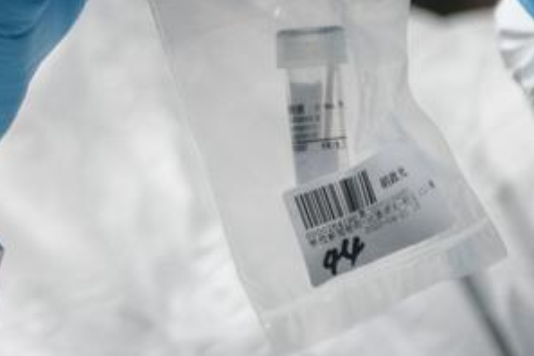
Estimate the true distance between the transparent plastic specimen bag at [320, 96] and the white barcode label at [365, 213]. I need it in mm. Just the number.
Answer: 39
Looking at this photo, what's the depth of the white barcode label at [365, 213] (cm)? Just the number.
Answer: 61.7
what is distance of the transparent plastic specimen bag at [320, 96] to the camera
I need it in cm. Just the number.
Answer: 62.4
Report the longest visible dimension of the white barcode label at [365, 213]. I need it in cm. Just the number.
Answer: 4.6
